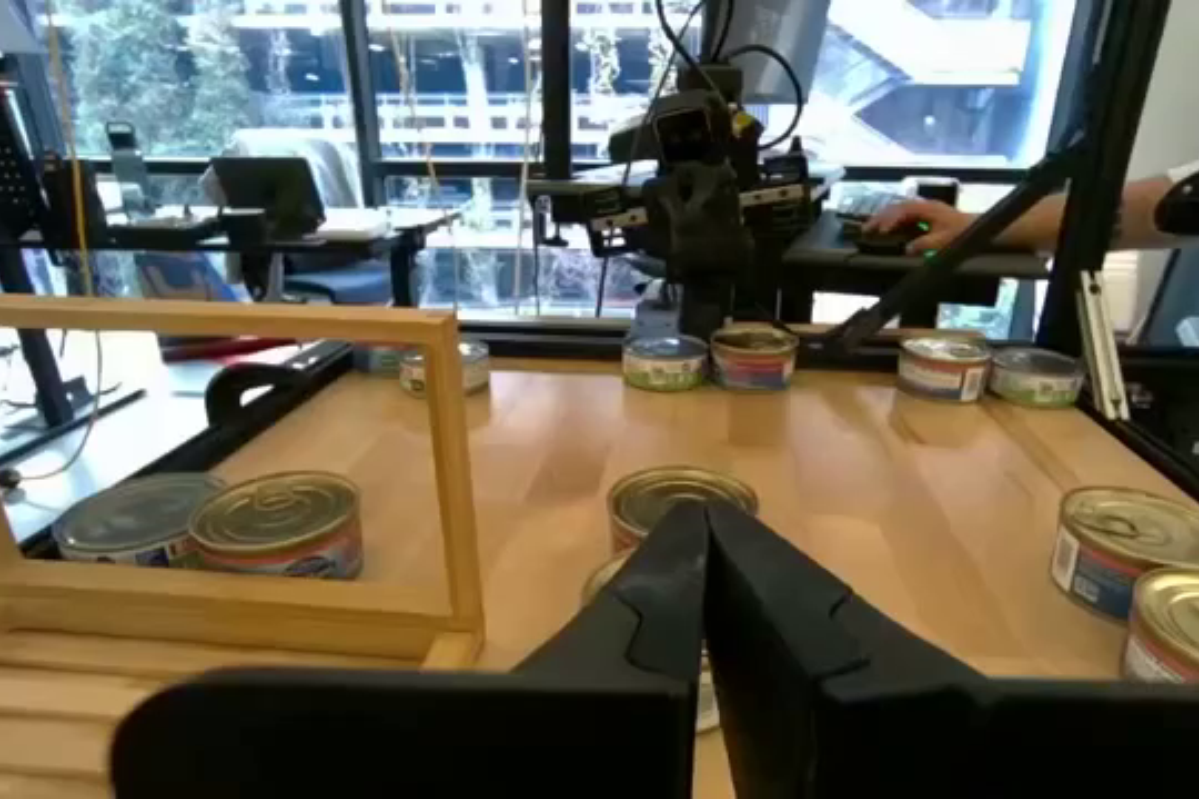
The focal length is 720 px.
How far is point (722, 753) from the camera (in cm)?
29.2
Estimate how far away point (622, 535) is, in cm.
40.2
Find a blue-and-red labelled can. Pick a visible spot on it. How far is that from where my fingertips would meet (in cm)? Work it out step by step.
Where the fingertips would meet: pixel (703, 531), depth ≈ 11.0 cm
Blue-and-red labelled can: pixel (944, 365), depth ≈ 67.6 cm
Ahead = object depth − fingertip depth = 67.6 − 11.0 = 56.6 cm
Right of the fingertips ≈ 28.0 cm
Down from the fingertips ≈ -5.8 cm
Distance = √(ahead² + right² + down²) = √(56.6² + 28.0² + (-5.8)²) = 63.4 cm
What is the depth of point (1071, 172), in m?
0.69
